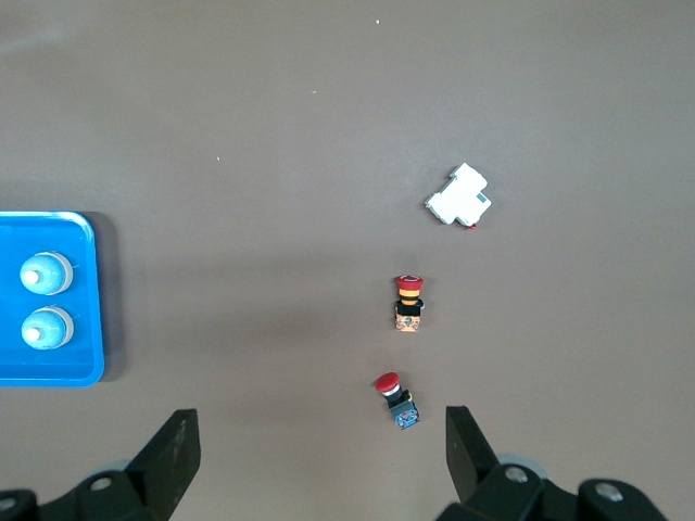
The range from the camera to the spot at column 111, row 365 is 65.4 centimeters.
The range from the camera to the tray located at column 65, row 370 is 64.5 centimeters.
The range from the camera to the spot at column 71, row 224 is 61.8 centimeters.
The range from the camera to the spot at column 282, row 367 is 64.7 centimeters.
